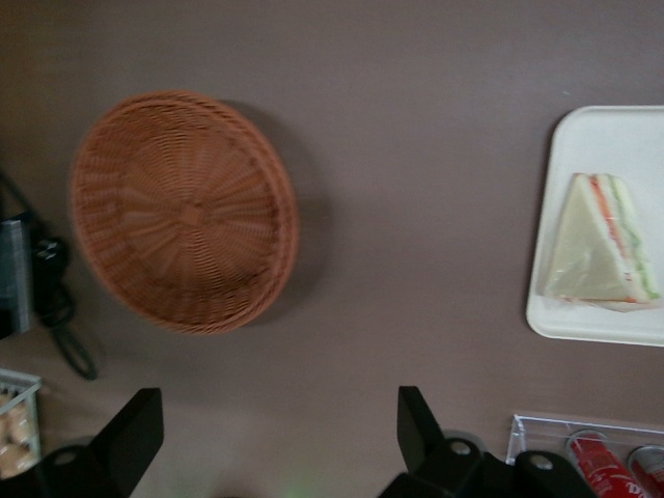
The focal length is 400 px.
Query: Is the point at (557, 201) more than 59 centimeters from where the picture was taken?
Result: no
Query: How far away does the point at (89, 144) sit from the point where this was shot in cm?
Result: 46.6 centimeters
Query: Is the point at (562, 441) in front of the point at (33, 347), as seen from the camera?
Result: yes
Query: I want to know how far the point at (256, 370) is from the camera. [cm]
Result: 58.0 centimeters
Query: How far off is the point at (119, 342) from whoever took this picture in cm?
Result: 60.8 centimeters
Query: How long would a straight line from the point at (89, 144) to the point at (557, 201) be in cm?
Result: 54.0 centimeters
Query: Camera-to-point at (463, 332) range in cm?
Result: 51.2 centimeters
